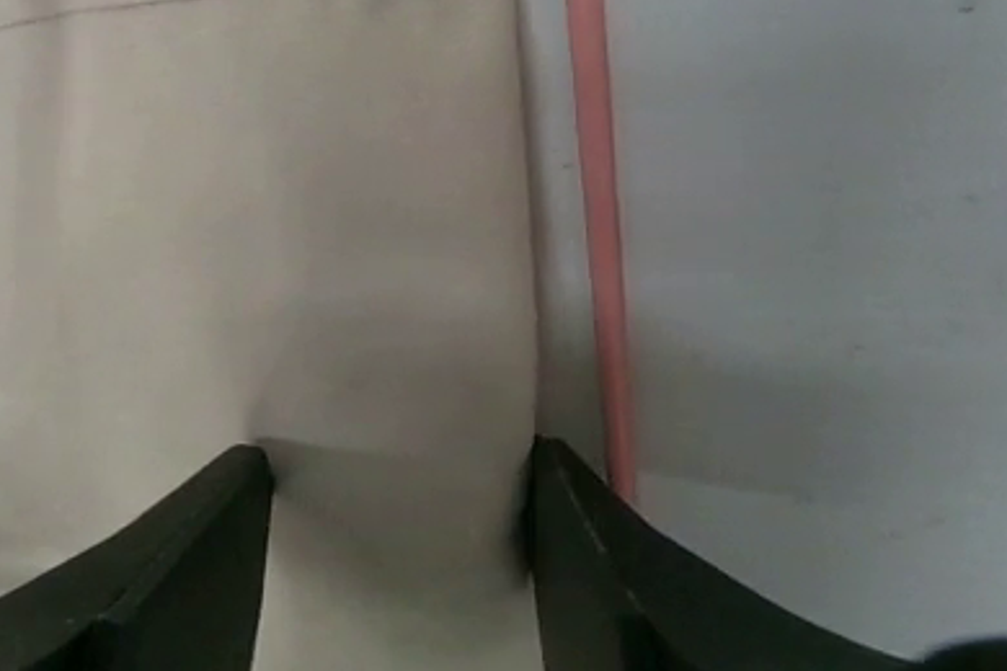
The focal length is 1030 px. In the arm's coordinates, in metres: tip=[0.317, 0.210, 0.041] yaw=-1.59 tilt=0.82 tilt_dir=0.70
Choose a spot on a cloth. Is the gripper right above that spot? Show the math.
Cloth: at (225, 218)
Where the gripper would land: (397, 459)
Gap right in the image ~ -0.014 m
Gap up in the image ~ 0.037 m
Image right, in the arm's axes = (cos(yaw), sin(yaw)) = (cos(-1.59), sin(-1.59)) = (-0.019, -1.000)
Image up, in the arm's axes = (-sin(yaw), cos(yaw)) = (1.000, -0.019)
Move = gap right * image right + gap up * image up = -0.014 * (-0.019, -1.000) + 0.037 * (1.000, -0.019) = (0.037, 0.013) m
New position = tip + move = (0.317, 0.210) + (0.037, 0.013) = (0.354, 0.223) m
Distance to move = sqrt(0.037**2 + 0.013**2) = 0.039 m
Lined up (within 0.02 m)? 0.039 >= 0.02, so no
